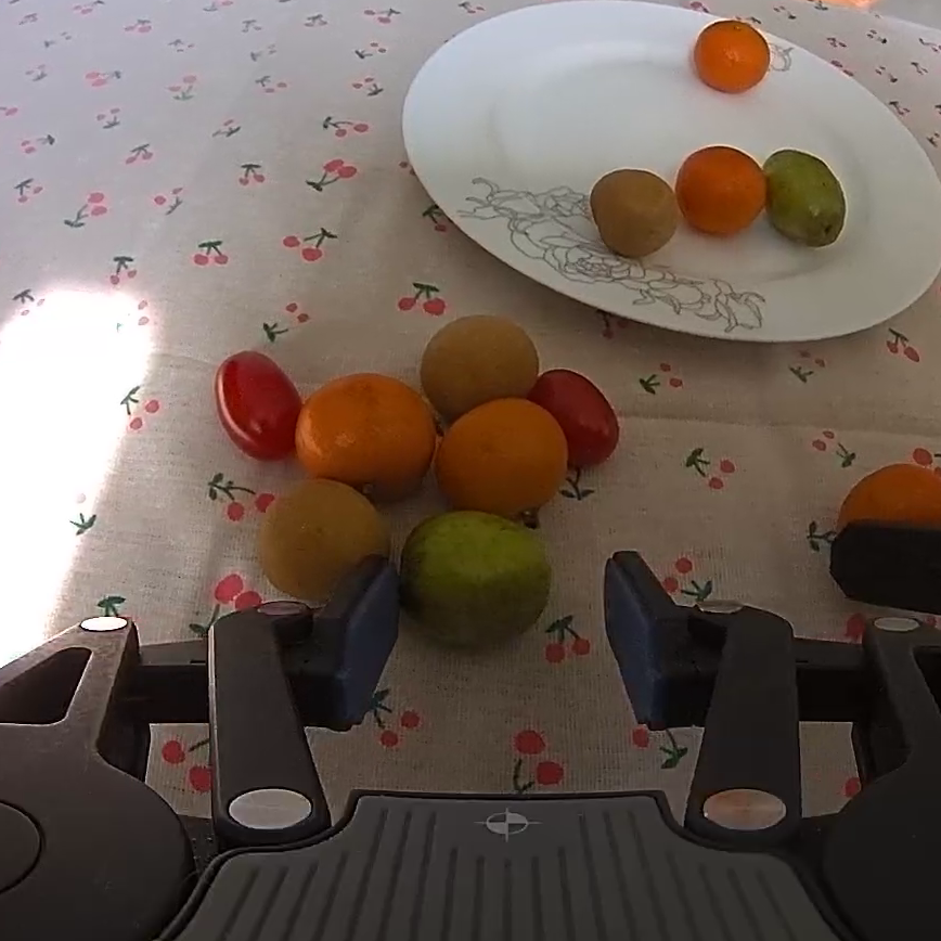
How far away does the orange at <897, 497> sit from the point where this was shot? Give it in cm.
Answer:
Approximately 17.7cm.
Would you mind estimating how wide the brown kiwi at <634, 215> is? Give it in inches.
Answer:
Close to 1.0in.
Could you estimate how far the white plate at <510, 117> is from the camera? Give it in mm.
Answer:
The depth is 292mm.
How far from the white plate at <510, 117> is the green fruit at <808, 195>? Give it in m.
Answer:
Just about 0.113m.
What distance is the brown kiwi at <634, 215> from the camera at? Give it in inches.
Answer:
About 9.3in from the camera.
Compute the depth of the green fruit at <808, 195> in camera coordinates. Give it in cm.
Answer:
25.0cm, roughly.
